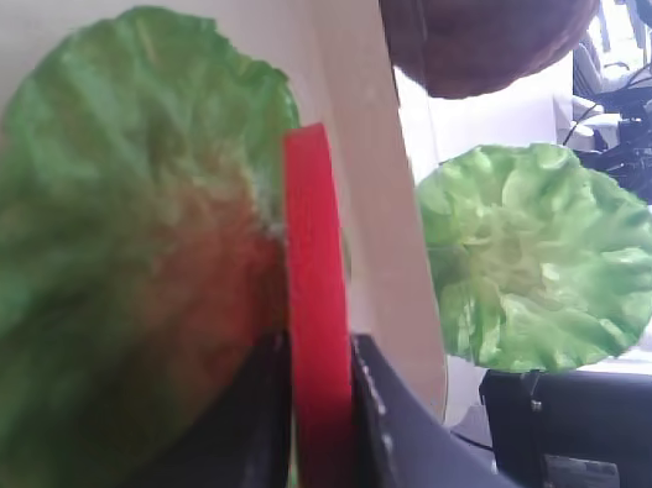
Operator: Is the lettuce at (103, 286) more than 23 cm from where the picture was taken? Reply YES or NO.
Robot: NO.
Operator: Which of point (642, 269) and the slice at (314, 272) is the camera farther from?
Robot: Point (642, 269).
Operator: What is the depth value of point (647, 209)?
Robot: 25.6 cm.
